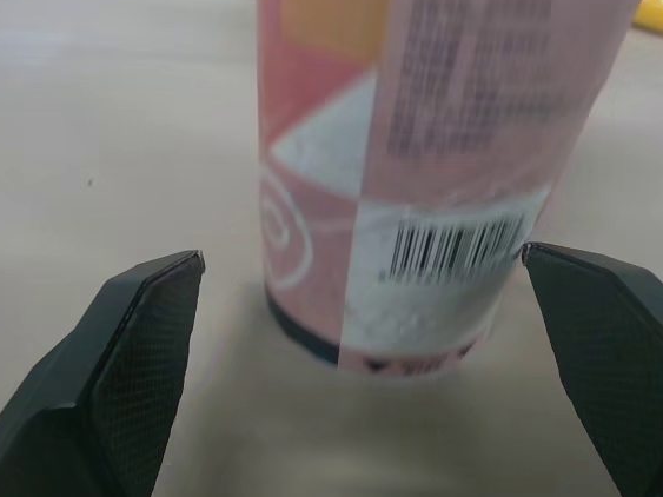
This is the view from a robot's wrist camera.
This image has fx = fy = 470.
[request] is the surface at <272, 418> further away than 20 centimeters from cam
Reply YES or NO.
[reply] NO
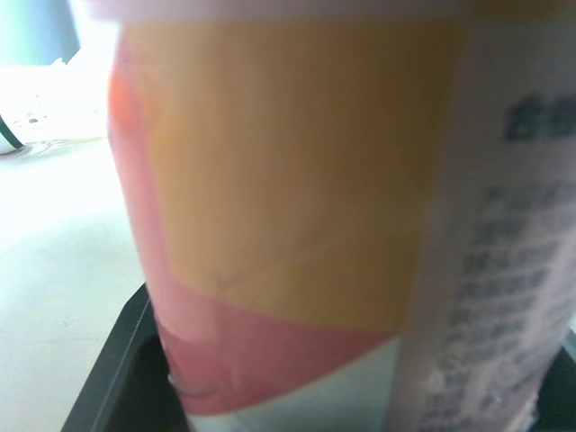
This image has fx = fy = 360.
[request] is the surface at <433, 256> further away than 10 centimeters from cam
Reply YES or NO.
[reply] NO
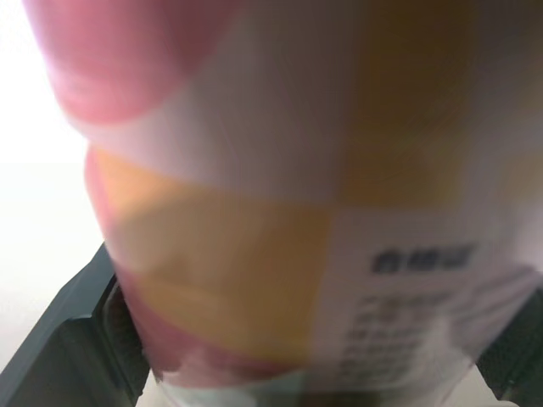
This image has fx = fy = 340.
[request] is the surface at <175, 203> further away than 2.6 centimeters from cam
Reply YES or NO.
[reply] YES
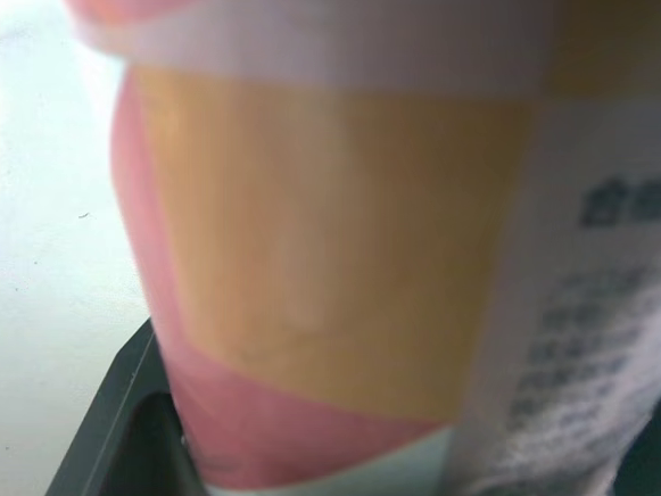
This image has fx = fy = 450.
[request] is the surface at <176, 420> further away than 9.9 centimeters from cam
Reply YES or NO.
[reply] NO
